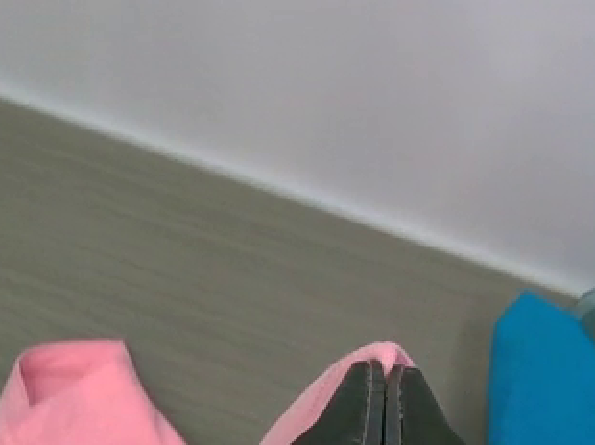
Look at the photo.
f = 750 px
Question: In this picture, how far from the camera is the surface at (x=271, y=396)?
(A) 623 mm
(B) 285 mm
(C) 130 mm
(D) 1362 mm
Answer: A

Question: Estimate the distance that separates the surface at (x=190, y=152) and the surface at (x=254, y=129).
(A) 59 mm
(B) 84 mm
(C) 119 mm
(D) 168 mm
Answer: B

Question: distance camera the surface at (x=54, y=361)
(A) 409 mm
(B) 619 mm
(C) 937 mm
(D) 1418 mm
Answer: B

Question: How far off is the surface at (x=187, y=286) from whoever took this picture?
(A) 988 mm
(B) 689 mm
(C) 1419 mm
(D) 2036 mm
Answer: B

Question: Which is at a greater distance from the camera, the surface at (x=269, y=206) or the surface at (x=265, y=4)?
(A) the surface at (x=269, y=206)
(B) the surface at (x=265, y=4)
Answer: A

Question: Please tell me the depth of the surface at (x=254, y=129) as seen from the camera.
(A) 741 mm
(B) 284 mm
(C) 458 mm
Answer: A

